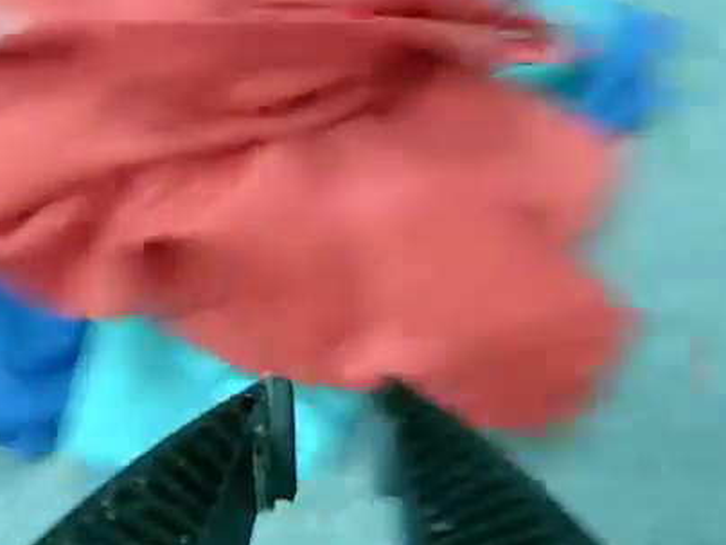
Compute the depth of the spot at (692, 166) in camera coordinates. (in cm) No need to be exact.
29

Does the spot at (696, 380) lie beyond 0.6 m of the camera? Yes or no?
no

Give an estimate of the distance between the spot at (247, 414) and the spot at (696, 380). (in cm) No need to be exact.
21

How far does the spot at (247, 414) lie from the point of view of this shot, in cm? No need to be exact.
12

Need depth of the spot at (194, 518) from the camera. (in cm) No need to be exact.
10

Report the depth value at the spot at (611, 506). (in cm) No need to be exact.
28

